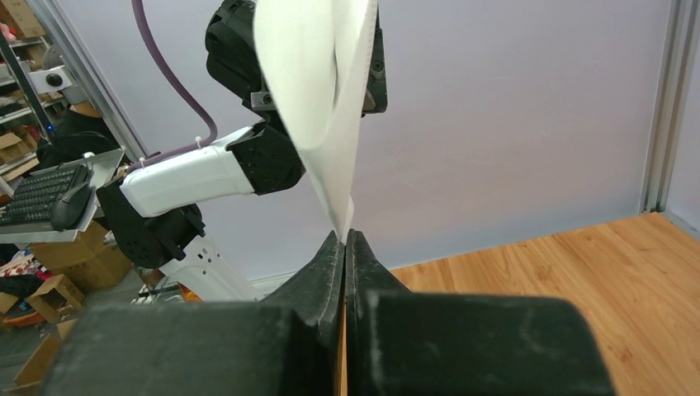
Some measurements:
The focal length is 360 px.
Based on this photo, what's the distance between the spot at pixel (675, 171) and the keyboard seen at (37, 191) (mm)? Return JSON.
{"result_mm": 1346}

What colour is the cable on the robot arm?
The cable is a dull purple.

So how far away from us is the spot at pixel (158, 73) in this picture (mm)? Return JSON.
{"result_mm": 655}

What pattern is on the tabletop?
The tabletop has a wood-grain pattern.

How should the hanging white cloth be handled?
Pinch it gently and avoid tugging.

